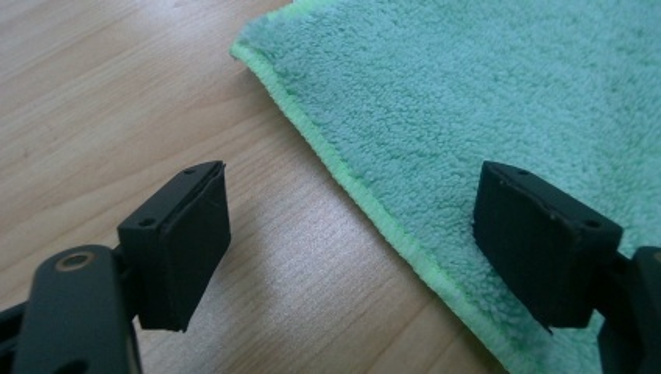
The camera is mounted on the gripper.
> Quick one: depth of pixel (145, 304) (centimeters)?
about 6.8 centimeters
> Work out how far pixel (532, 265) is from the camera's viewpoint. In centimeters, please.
about 7.3 centimeters
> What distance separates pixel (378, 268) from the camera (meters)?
about 0.102 meters
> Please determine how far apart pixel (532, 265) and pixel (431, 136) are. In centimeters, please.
about 4.7 centimeters
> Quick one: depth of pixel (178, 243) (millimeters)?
about 69 millimeters
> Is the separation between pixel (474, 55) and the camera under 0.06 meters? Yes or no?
no
